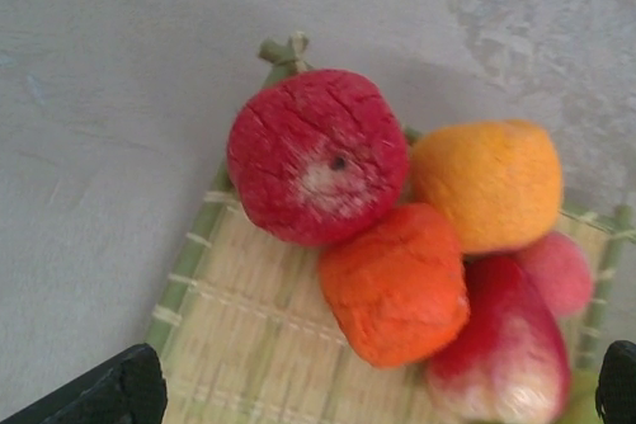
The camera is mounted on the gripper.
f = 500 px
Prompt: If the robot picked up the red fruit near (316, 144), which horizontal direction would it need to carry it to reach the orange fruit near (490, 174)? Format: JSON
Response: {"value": "right"}

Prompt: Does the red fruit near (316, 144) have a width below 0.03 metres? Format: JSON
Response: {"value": false}

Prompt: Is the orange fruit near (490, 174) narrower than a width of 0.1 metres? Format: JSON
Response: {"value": true}

